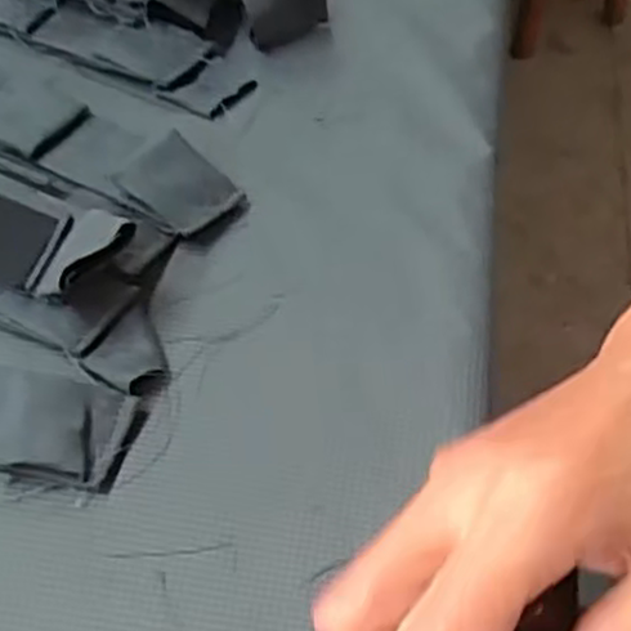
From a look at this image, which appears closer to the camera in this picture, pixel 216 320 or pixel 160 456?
pixel 160 456

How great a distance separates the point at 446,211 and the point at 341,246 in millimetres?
60

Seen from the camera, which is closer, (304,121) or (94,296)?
(94,296)

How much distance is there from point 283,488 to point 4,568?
114mm

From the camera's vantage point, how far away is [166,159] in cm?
48.4

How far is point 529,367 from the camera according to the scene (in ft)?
5.341

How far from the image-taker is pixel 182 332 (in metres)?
0.437

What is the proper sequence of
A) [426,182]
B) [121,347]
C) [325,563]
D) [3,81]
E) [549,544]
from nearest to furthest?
[549,544] < [325,563] < [121,347] < [426,182] < [3,81]

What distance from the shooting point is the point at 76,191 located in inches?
19.12

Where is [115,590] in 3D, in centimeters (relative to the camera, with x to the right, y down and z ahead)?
(-7.8, 10.7, 35.2)

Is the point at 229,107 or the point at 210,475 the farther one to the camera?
the point at 229,107

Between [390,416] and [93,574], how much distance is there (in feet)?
0.469

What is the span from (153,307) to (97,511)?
11.1 centimetres

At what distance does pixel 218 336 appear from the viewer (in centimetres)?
43.6

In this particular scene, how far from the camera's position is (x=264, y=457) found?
0.392 metres

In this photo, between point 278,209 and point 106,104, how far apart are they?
0.421 feet

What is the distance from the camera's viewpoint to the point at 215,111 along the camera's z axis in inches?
21.22

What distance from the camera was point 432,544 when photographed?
0.635 ft

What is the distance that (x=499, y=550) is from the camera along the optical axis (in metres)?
0.178

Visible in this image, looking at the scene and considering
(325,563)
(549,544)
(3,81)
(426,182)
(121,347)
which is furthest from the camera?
(3,81)

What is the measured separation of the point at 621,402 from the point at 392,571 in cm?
6.3

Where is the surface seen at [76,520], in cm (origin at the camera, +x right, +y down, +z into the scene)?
(-9.6, 8.3, 37.1)

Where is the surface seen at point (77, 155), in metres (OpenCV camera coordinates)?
(-0.125, -0.083, 0.508)
